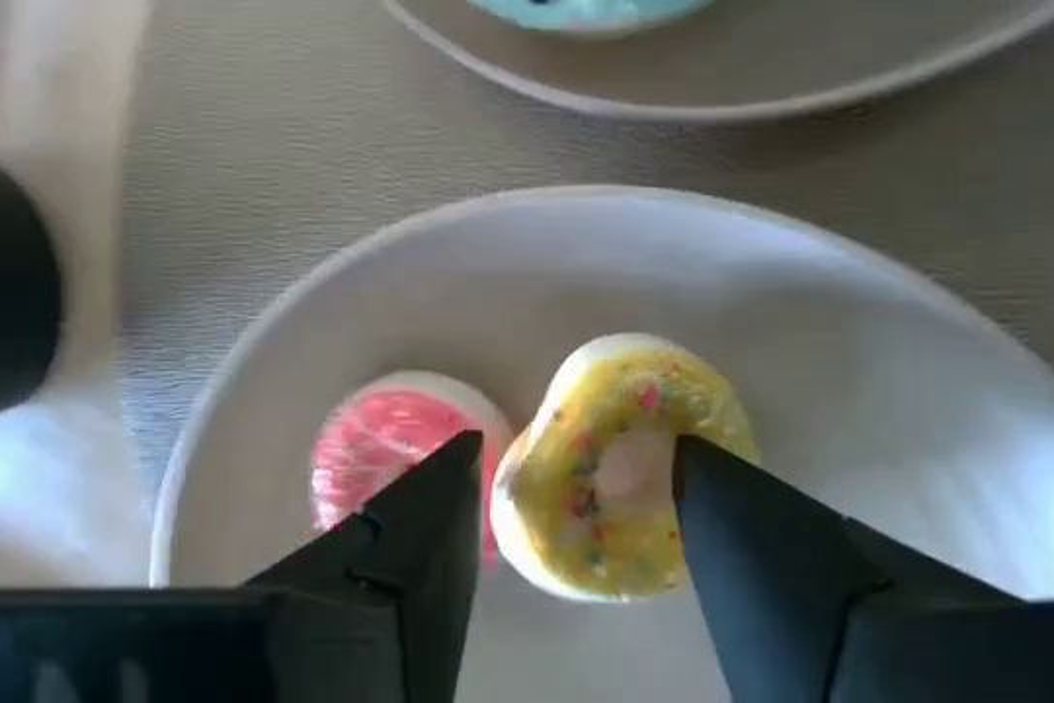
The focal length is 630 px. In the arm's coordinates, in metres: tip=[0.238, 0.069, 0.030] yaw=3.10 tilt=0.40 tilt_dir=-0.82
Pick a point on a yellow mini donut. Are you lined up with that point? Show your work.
Yellow mini donut: at (623, 489)
Where the gripper would land: (592, 466)
Offset right in the picture: about 0.006 m
Offset up in the picture: about -0.003 m
Picture right, in the arm's axes = (cos(yaw), sin(yaw)) = (cos(3.10), sin(3.10)) = (-0.999, 0.042)
Picture up, in the arm's axes = (-sin(yaw), cos(yaw)) = (-0.042, -0.999)
Move = offset right * picture right + offset up * picture up = 0.006 * (-0.999, 0.042) + (-0.003) * (-0.042, -0.999) = (-0.006, 0.003) m
Goal = tip + move = (0.238, 0.069) + (-0.006, 0.003) = (0.232, 0.072) m
Distance to move = sqrt((-0.006)^2 + 0.003^2) = 0.007 m
Lined up (within 0.02 m)? 0.007 < 0.02, so yes
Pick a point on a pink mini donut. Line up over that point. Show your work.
Pink mini donut: at (393, 446)
Where the gripper would land: (592, 466)
Offset right in the picture: about -0.041 m
Offset up in the picture: about 0.000 m
Picture right, in the arm's axes = (cos(yaw), sin(yaw)) = (cos(3.10), sin(3.10)) = (-0.999, 0.042)
Picture up, in the arm's axes = (-sin(yaw), cos(yaw)) = (-0.042, -0.999)
Move = offset right * picture right + offset up * picture up = -0.041 * (-0.999, 0.042) + 0.000 * (-0.042, -0.999) = (0.041, -0.002) m
Goal = tip + move = (0.238, 0.069) + (0.041, -0.002) = (0.279, 0.067) m
Distance to move = sqrt(0.041^2 + (-0.002)^2) = 0.041 m
Lined up before moving (within 0.02 m)? 0.041 >= 0.02, so no
